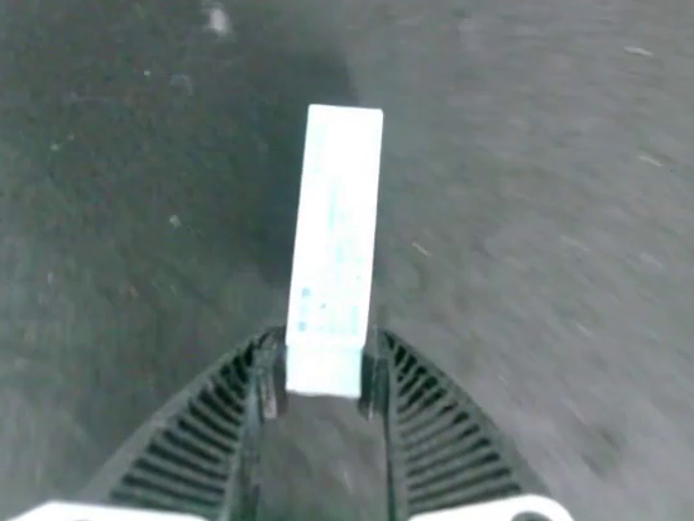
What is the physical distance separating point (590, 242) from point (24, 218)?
0.587 ft

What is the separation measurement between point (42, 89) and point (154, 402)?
10.6 cm

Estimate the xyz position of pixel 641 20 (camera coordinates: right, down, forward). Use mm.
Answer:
(88, -71, 171)

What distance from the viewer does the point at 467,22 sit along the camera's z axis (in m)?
0.17

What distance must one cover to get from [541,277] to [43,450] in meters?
0.17

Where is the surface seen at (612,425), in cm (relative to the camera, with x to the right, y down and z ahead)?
(8.3, 5.1, 18.0)

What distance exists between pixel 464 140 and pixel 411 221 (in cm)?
2.9

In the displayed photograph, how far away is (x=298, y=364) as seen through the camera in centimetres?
12.6

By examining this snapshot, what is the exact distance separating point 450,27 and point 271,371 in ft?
0.39

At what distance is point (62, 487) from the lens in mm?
190

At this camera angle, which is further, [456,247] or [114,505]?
[456,247]

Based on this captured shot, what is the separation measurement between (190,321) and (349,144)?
0.08m

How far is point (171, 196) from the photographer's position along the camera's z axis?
182mm

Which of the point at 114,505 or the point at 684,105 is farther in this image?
the point at 684,105

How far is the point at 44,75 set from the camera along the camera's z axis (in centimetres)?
18.2

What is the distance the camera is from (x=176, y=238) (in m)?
0.18

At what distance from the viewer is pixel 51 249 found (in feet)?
0.61

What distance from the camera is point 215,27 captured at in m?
0.18

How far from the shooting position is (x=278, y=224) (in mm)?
180

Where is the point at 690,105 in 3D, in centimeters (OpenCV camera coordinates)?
(10.3, -4.6, 17.2)

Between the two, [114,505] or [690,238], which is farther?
[690,238]
